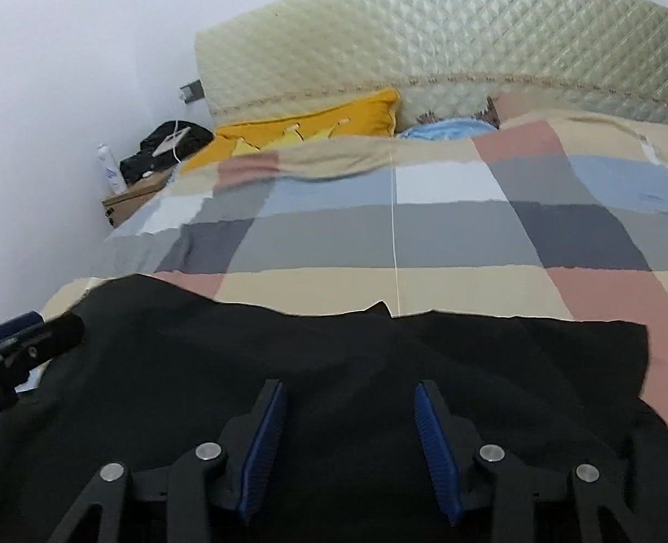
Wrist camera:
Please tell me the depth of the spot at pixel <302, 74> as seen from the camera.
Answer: 94.5 centimetres.
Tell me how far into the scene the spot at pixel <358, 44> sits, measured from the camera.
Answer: Roughly 83.9 centimetres.
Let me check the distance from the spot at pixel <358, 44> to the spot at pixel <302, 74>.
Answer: 20.4 centimetres
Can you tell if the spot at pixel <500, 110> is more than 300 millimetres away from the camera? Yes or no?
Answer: Yes.
